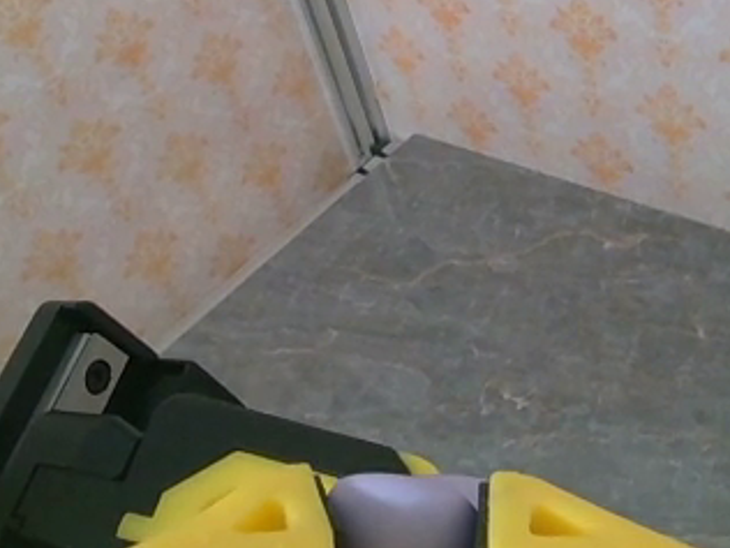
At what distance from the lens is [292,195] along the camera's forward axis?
3.067ft

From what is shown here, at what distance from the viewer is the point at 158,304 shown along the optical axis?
864 millimetres

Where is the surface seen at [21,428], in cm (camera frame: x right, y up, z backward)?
(-7.6, -3.4, -21.0)

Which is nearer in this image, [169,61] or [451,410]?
[451,410]

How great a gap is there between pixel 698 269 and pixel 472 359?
0.185 metres

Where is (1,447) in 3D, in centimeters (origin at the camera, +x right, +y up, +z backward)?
(-8.0, -3.8, -20.7)

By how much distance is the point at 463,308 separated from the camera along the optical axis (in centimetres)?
72.1

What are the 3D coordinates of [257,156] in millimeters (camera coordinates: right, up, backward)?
(-104, 116, -886)

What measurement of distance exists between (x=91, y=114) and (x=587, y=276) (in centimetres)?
42.5

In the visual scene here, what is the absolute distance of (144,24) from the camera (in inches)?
29.71

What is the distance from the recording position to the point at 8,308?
0.761 m

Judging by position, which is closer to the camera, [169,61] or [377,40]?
[169,61]

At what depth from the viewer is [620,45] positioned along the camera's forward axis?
0.649 meters

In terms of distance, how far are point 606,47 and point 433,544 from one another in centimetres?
63.2

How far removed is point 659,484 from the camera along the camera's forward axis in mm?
563

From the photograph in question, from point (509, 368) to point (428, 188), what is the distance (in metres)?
0.239

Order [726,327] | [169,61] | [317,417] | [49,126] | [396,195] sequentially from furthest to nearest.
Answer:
[396,195], [169,61], [49,126], [317,417], [726,327]

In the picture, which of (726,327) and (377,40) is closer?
(726,327)

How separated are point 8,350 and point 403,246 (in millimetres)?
340

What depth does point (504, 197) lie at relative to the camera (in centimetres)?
80.3

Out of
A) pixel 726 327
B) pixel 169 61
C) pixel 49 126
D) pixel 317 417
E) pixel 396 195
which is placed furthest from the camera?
pixel 396 195

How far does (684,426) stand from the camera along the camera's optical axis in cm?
58.4

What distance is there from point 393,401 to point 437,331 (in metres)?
0.070
